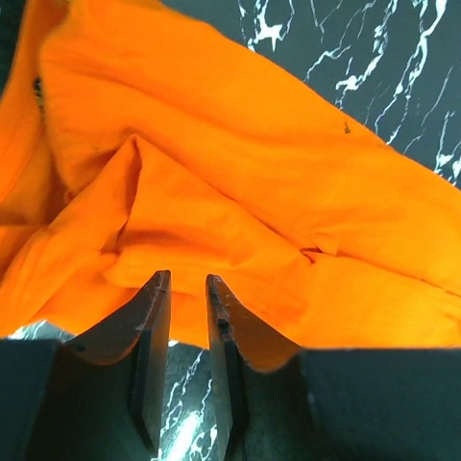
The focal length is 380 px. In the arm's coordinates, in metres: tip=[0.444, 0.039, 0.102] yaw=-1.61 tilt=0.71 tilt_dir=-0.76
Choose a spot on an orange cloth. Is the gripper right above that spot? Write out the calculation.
Orange cloth: at (180, 156)
Going straight down, the gripper lands at: (132, 234)
Offset right in the picture ≈ 0.034 m
Offset up in the picture ≈ 0.037 m
Picture right, in the arm's axes = (cos(yaw), sin(yaw)) = (cos(-1.61), sin(-1.61)) = (-0.039, -0.999)
Picture up, in the arm's axes = (-sin(yaw), cos(yaw)) = (0.999, -0.039)
Move = offset right × picture right + offset up × picture up = 0.034 × (-0.039, -0.999) + 0.037 × (0.999, -0.039) = (0.036, -0.035) m
New position = tip + move = (0.444, 0.039) + (0.036, -0.035) = (0.480, 0.004) m
Length of the move = √(0.036² + (-0.035)²) = 0.050 m
Lined up (within 0.02 m)? 0.050 ≥ 0.02, so no
